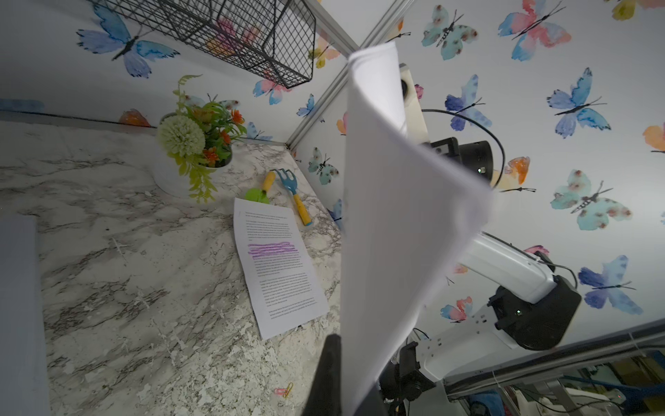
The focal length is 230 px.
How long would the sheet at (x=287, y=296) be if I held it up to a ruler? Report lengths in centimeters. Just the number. 29.7
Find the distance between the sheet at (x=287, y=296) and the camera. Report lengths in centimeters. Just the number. 54.1
